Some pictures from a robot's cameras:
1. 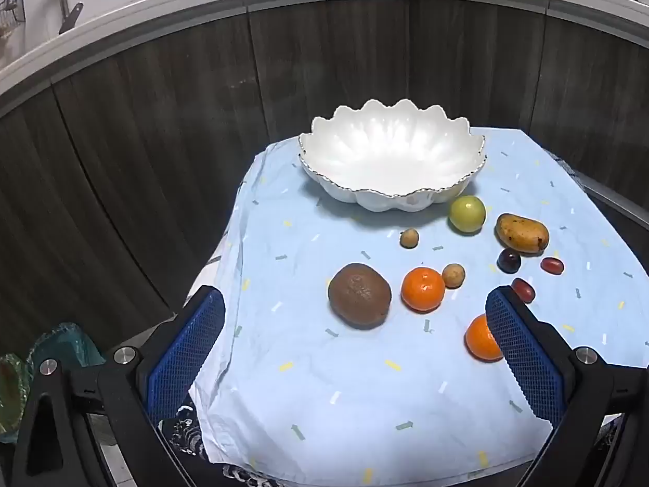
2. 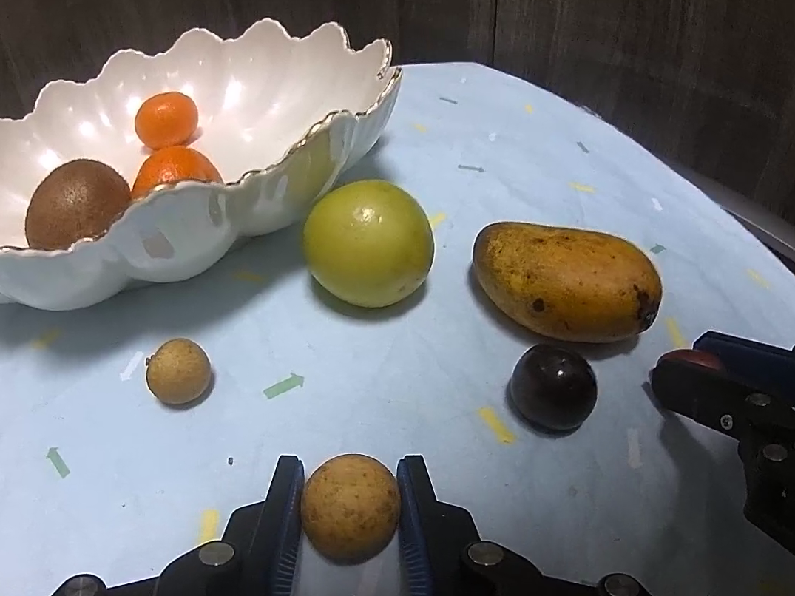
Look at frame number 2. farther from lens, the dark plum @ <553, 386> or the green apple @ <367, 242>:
the green apple
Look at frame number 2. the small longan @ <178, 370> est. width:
2.3 centimetres
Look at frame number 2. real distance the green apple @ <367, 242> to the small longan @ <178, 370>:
7.6 centimetres
